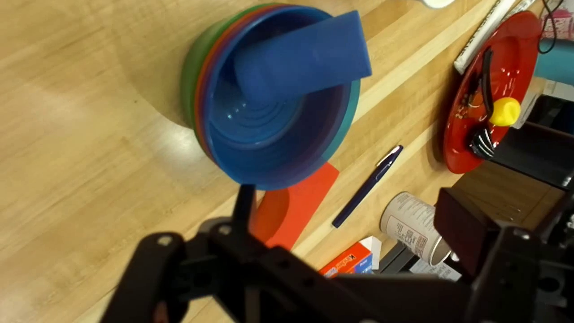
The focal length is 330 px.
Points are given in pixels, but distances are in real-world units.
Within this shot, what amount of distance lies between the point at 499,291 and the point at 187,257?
88mm

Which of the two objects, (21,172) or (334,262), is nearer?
(21,172)

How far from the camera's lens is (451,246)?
0.477 feet

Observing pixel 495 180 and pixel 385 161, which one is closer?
pixel 385 161

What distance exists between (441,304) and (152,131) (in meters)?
0.21

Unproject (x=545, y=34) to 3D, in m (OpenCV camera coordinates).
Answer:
(0.441, -0.218, 0.564)

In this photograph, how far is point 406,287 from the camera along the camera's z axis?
3.57 inches

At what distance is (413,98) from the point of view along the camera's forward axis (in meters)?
0.42

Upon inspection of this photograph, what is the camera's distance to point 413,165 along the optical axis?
0.50 m

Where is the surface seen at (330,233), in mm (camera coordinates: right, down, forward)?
(56, 93, 425)

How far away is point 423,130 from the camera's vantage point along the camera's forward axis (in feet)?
1.55

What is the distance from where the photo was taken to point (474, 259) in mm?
129

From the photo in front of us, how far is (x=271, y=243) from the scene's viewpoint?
30.0 centimetres

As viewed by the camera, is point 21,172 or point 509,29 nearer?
point 21,172

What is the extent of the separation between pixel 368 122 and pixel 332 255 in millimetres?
188

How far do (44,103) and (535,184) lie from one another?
3.92 m

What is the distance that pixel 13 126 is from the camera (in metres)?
0.18

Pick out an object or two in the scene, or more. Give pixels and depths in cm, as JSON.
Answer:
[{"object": "blue block", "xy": [310, 58], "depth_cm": 18.7}, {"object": "pen", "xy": [368, 185], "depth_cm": 42.5}, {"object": "red arch", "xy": [310, 201], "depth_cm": 30.9}]
